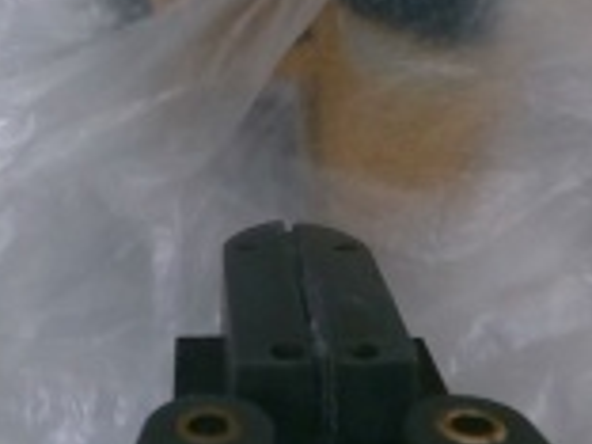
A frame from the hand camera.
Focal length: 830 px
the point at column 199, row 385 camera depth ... 8.6 cm
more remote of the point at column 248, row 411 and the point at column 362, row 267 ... the point at column 362, row 267
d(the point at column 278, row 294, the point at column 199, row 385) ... 1.4 cm
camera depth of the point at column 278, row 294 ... 9.3 cm
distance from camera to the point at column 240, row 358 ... 8.1 cm
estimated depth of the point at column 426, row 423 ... 7.3 cm
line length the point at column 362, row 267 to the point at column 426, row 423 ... 3.2 cm
